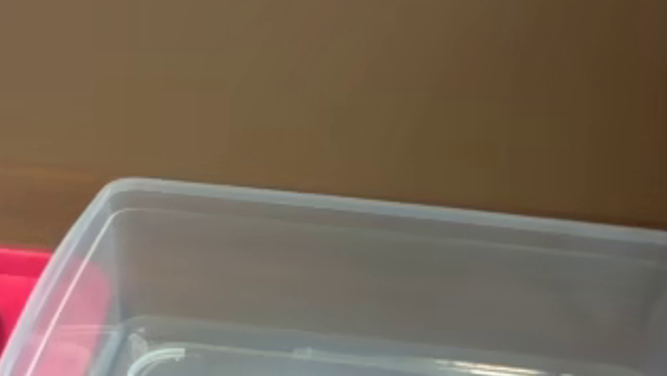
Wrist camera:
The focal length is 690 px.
Question: For this photo, is the point at (204, 372) or the point at (90, 92) closer to the camera? Reply in plain English.
Answer: Closer: the point at (204, 372)

Question: How far away from the viewer does the point at (221, 355) sit? Reply in plain English.
Answer: I'd estimate 38.8 centimeters.

Question: Which of the point at (45, 90) or the point at (279, 221) is the shorter distance from the camera? Reply in plain English.
Answer: That would be the point at (279, 221).

Question: The point at (512, 71): less than 82 centimeters from camera? Reply YES or NO.
Answer: YES.

Question: Tell me the distance from the viewpoint to the point at (81, 360). Reply in plain English.
Answer: The depth is 30.4 centimeters.

Question: what is distance between the point at (90, 92) and the point at (45, 90)
Reply in plain English.
Answer: Approximately 4.0 centimeters.

Question: Distance between the point at (81, 360) and the point at (204, 372) please
Reply in plain English.
Answer: ~8.6 centimeters

